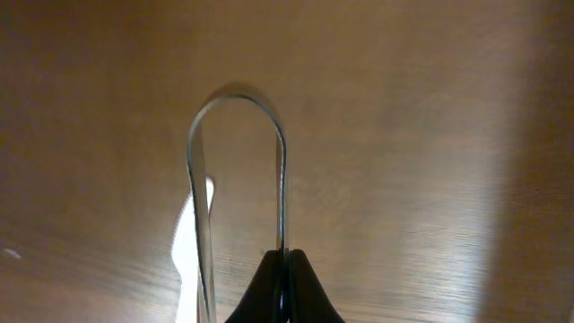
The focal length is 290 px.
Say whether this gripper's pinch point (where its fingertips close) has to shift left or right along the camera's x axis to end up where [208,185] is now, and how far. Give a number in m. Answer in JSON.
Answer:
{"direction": "left", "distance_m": 0.056}

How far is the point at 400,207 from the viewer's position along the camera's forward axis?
0.19 meters

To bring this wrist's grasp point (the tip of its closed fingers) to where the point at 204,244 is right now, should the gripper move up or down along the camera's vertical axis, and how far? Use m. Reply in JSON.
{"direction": "down", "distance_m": 0.029}

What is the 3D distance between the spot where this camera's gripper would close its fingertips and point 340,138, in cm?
10.9

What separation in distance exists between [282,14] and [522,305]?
0.25m

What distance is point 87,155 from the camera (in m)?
0.22

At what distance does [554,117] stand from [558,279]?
0.11 m

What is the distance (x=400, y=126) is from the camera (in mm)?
178

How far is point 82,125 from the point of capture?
0.21 metres

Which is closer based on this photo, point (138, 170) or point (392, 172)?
point (392, 172)

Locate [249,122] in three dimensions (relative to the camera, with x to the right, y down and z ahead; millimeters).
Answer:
(-25, -26, 193)

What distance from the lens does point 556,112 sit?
0.16 m

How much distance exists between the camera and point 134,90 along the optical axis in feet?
0.66

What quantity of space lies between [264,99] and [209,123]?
0.04 metres

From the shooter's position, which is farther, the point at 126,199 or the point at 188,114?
the point at 126,199

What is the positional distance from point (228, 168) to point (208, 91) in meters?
0.05

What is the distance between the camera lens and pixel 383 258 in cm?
20.2

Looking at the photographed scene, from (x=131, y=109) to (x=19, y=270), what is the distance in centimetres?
19.9

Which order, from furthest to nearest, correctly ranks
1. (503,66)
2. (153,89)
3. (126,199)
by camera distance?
(126,199) → (153,89) → (503,66)

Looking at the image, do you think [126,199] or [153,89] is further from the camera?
[126,199]

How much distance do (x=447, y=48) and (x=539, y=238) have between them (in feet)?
0.44

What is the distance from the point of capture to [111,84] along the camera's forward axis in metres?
0.20

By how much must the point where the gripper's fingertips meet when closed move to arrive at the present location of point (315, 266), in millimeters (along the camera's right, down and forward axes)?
(21, 42, 117)

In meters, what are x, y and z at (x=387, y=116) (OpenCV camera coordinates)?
(0.061, -0.028, 0.178)

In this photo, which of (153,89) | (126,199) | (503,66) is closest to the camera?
(503,66)

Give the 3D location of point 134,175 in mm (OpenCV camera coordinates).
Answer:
(-116, 10, 218)

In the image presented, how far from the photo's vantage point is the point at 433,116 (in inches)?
6.85
